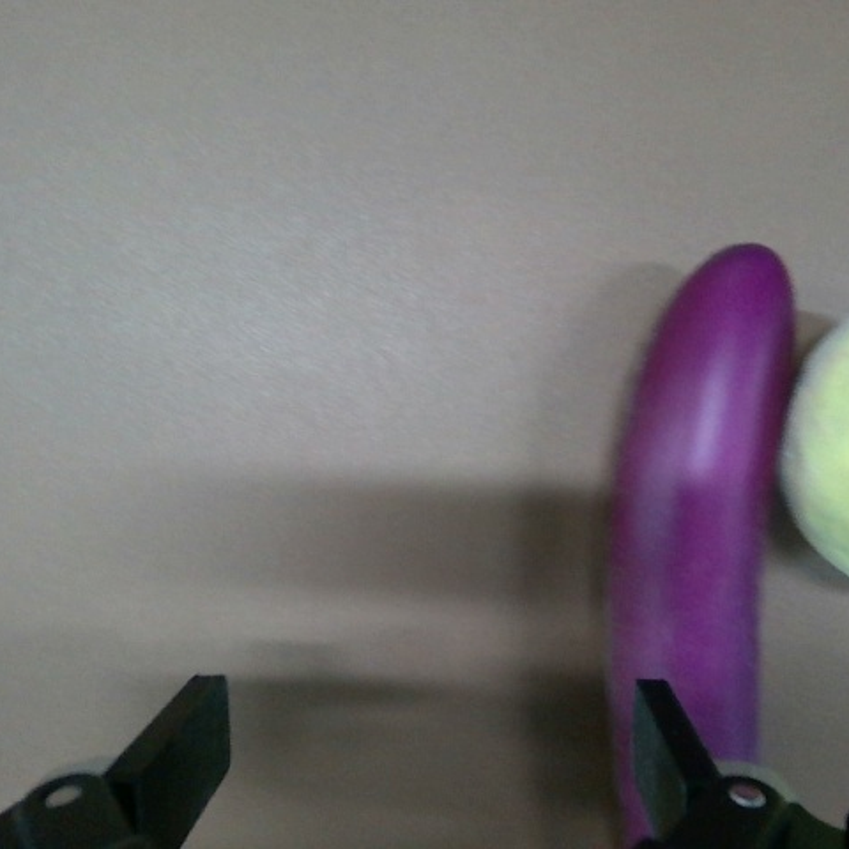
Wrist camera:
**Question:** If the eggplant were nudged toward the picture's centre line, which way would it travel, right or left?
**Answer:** Left

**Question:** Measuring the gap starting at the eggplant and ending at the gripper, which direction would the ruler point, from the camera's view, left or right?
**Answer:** Left

